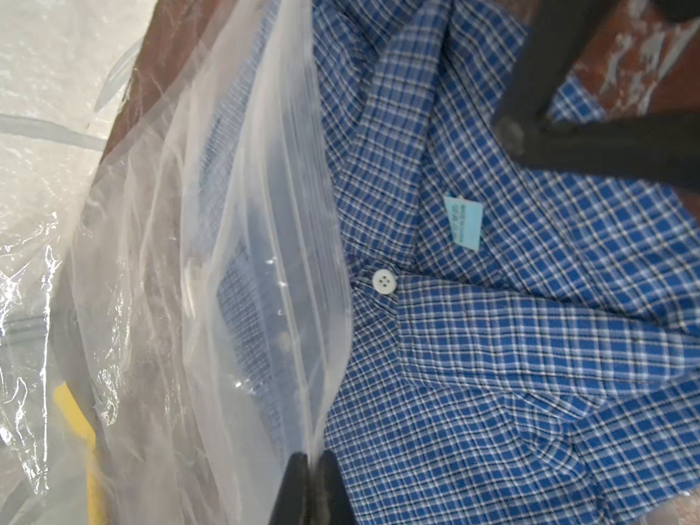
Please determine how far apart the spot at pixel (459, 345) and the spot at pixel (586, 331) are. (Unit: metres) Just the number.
0.049
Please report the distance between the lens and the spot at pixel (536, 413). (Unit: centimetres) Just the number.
15.7
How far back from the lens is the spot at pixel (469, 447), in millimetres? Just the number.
173
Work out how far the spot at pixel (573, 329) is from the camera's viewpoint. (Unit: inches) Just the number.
5.7
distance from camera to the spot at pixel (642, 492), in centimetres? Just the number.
14.4
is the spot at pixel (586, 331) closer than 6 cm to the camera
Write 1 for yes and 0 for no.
0
